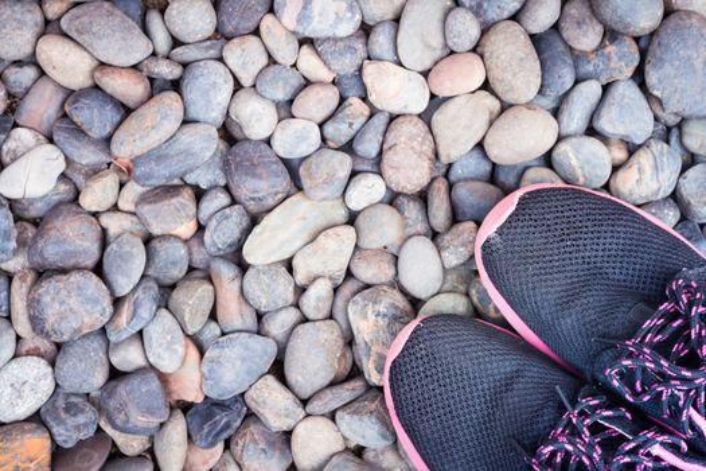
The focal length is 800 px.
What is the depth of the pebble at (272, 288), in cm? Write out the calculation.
Edge pixels: (242, 288), (295, 288)
Physical size ≈ 2.9 cm
Apparent size = 295 - 242 = 53 px
Distance = focal length · physical size / apparent size = 800 · 2.9 / 53 = 43.8 cm
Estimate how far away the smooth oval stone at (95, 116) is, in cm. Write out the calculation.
Edge pixels: (69, 95), (115, 129)
Physical size ≈ 3.0 cm
Apparent size = √((115 - 69)² + (129 - 95)²) = 57 px
Distance = focal length · physical size / apparent size = 800 · 3.0 / 57 = 42.1 cm
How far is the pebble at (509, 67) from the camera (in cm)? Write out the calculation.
Edge pixels: (498, 23), (524, 103)
Physical size ≈ 4.5 cm
Apparent size = √((524 - 498)² + (103 - 23)²) = 84 px
Distance = focal length · physical size / apparent size = 800 · 4.5 / 84 = 42.9 cm
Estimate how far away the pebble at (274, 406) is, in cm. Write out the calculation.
Edge pixels: (253, 383), (295, 425)
Physical size ≈ 3.2 cm
Apparent size = √((295 - 253)² + (425 - 383)²) = 59 px
Distance = focal length · physical size / apparent size = 800 · 3.2 / 59 = 43.4 cm
